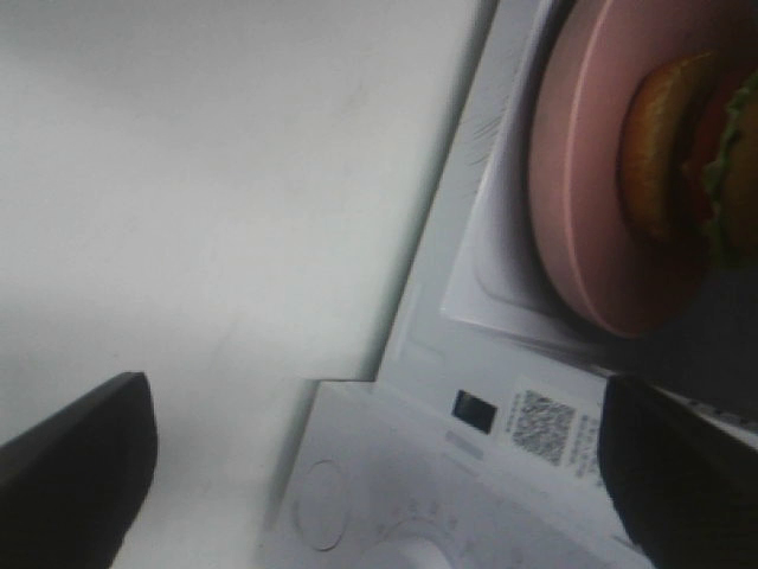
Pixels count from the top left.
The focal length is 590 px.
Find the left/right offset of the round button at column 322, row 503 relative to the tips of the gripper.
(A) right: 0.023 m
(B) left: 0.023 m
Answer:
(B)
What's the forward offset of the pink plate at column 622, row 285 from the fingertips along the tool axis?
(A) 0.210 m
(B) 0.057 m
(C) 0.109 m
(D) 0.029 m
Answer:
(A)
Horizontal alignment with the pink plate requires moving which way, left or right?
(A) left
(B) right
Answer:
(B)
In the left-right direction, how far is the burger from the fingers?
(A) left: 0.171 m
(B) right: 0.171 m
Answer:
(B)
